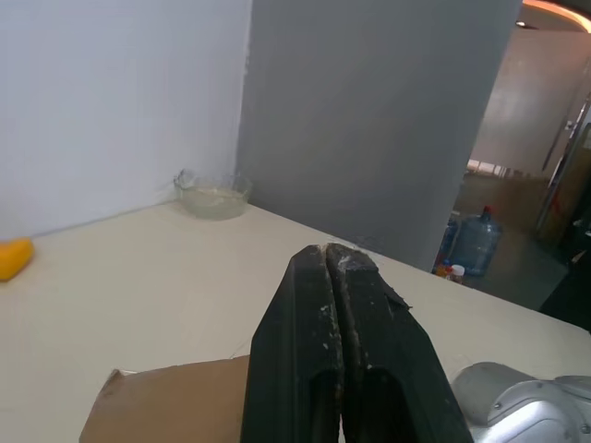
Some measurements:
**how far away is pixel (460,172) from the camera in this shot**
Roughly 82.5 cm from the viewpoint.

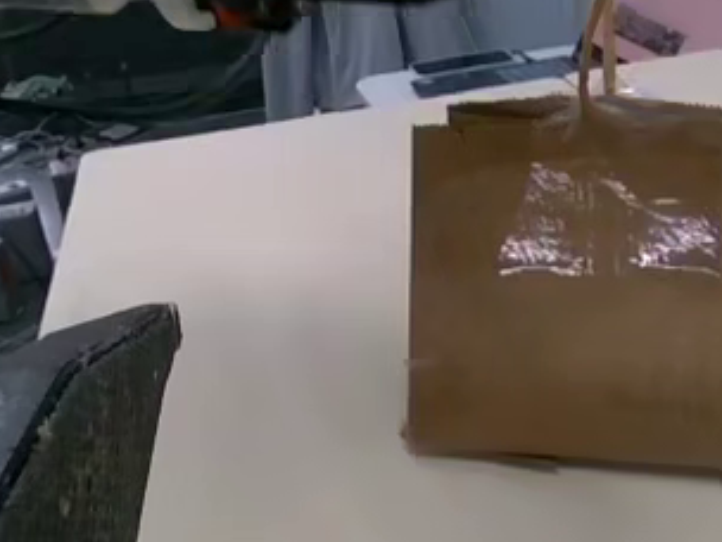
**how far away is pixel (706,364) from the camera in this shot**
Roughly 32.3 cm from the viewpoint.

